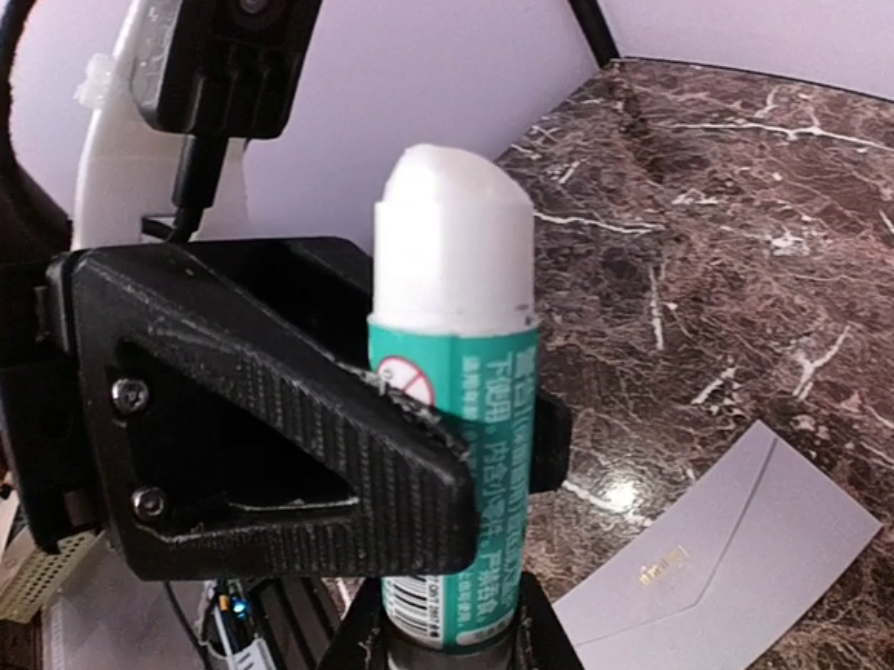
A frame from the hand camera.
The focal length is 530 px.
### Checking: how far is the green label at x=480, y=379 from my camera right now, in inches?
I'd estimate 2.5 inches.

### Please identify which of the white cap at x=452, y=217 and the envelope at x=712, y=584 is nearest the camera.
The white cap, I think.

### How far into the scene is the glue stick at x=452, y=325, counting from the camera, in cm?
About 6.1 centimetres.

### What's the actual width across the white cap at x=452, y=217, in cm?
My estimate is 1.9 centimetres.

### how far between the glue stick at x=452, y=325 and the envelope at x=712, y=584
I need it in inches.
My estimate is 11.3 inches.

